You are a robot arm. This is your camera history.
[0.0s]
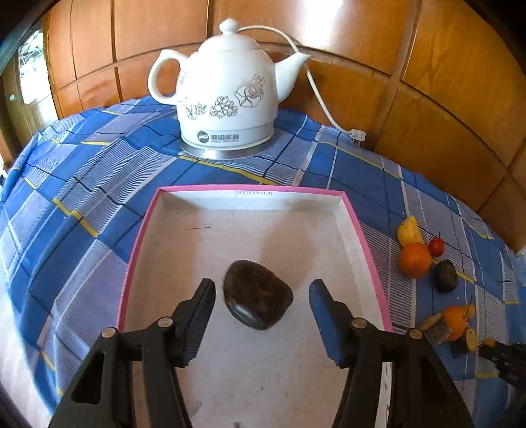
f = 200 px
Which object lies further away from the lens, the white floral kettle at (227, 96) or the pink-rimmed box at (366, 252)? white floral kettle
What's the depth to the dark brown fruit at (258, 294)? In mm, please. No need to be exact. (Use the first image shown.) 117
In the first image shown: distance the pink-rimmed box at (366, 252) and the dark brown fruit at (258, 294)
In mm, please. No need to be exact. 99
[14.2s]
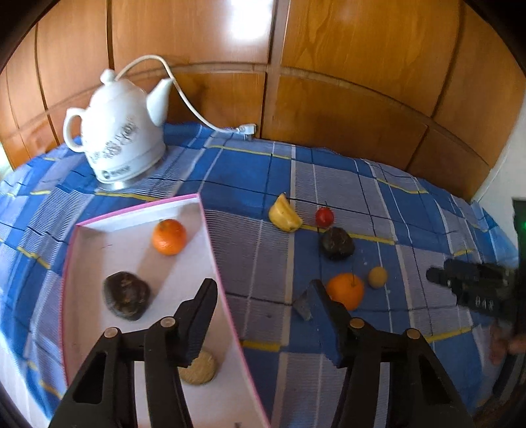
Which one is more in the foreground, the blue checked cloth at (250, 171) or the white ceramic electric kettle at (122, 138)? white ceramic electric kettle
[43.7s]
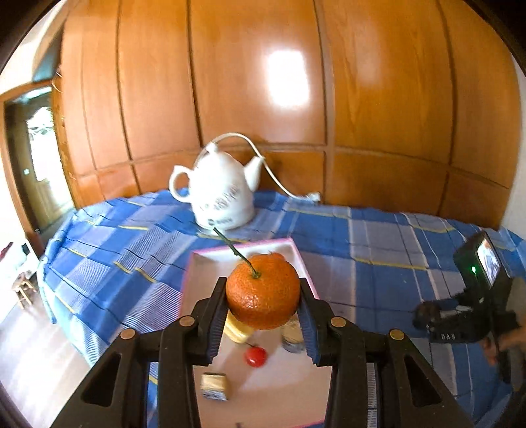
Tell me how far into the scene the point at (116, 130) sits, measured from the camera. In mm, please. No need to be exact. 622
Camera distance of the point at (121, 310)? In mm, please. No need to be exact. 263
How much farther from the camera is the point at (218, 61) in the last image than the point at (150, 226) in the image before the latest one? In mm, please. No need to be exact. 186
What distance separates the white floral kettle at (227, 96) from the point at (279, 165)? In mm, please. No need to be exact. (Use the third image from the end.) 114
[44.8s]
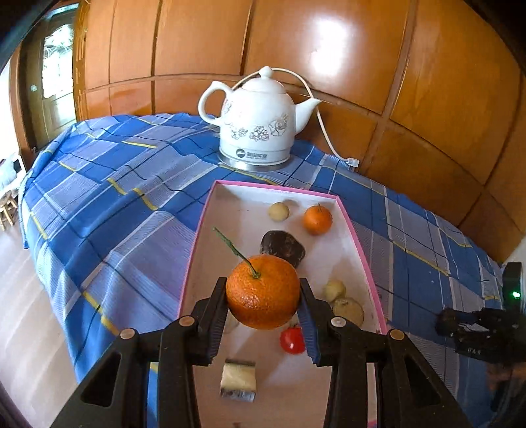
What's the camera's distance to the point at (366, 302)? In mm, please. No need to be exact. 189
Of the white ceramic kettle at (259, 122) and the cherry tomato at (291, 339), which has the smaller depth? cherry tomato
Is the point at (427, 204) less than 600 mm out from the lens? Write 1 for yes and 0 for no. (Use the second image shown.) 1
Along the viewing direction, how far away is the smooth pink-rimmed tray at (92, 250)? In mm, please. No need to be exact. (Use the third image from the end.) 196
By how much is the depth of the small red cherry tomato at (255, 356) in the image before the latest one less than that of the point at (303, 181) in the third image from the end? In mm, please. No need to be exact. 130
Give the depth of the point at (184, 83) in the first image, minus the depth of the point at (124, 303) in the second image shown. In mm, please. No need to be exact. 47
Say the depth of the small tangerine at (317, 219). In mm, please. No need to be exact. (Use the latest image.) 247
